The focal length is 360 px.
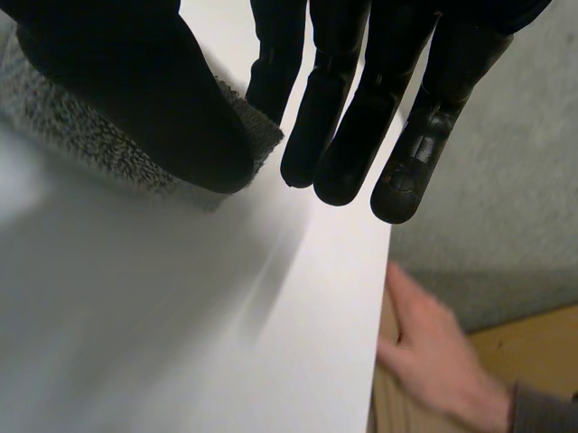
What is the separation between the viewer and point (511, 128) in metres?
0.613

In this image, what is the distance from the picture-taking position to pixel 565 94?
22.05 inches

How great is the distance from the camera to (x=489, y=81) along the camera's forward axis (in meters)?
0.582

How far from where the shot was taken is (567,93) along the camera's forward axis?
55.8 centimetres

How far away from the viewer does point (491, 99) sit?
59.5 centimetres

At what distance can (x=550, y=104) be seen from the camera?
1.881ft

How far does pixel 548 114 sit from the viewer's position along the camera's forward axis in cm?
58.3

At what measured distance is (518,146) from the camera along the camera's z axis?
62.7 centimetres
